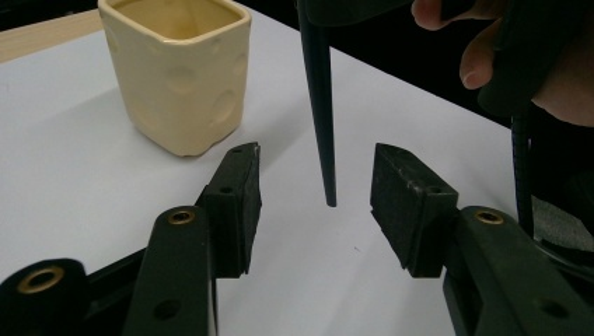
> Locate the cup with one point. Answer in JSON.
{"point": [178, 69]}
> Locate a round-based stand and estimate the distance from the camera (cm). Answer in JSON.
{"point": null, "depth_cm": null}
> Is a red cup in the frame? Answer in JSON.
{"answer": false}
